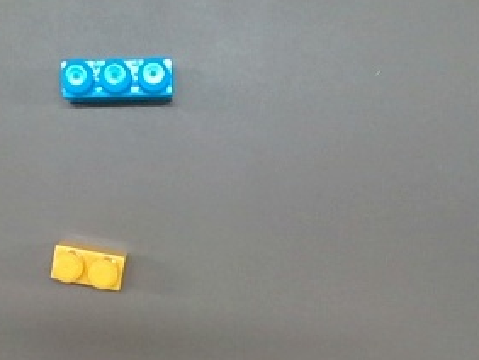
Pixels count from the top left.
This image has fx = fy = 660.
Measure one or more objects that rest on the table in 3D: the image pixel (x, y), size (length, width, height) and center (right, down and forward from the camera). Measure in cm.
- blue toy brick: [84, 80]; [9.3, 3.4, 4.7]; [-10.6, -8.4, 57.9] cm
- yellow toy brick: [101, 269]; [6.2, 3.2, 4.7]; [-13.4, 7.5, 58.1] cm

